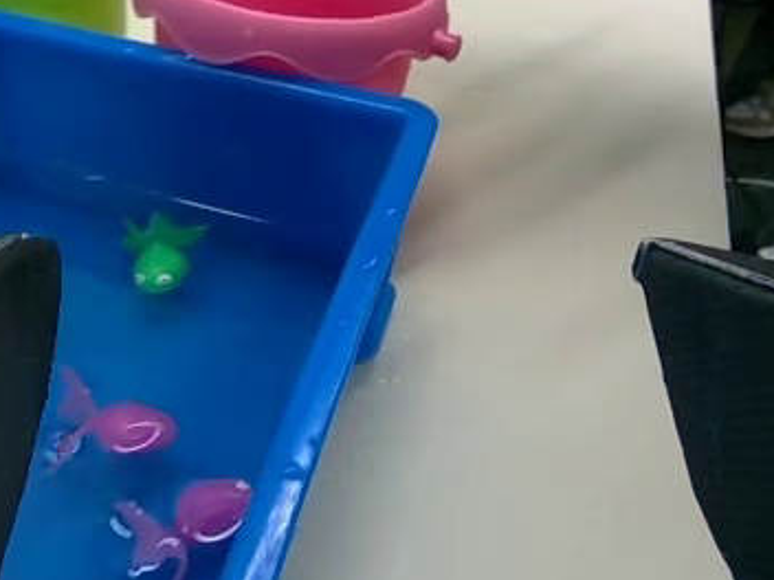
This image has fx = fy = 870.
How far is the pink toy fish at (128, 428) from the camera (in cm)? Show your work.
Actual size ≈ 3.4 cm
Opposite edges: (65, 420), (174, 434)
Apparent size = √((174 - 65)² + (434 - 420)²) = 110 px
Depth = focal length × actual size / apparent size = 870 × 3.4 / 110 = 26.9 cm
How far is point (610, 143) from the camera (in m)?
0.425
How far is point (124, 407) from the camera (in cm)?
26.0
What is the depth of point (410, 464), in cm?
27.0
